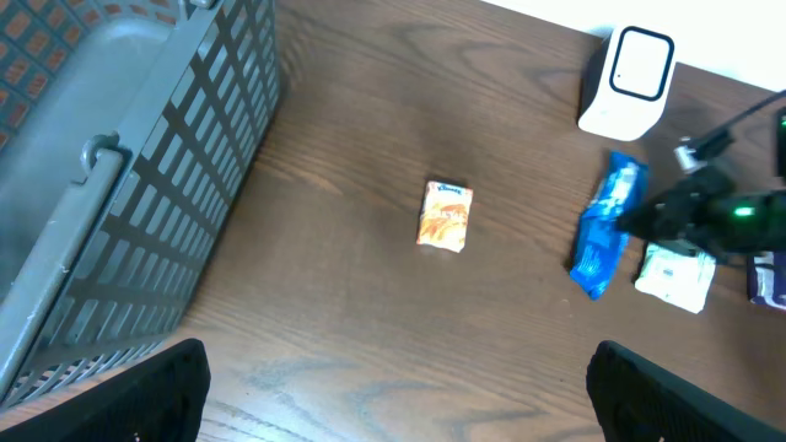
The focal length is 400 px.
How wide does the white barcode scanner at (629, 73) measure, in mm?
104
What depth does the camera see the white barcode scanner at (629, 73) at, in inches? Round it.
19
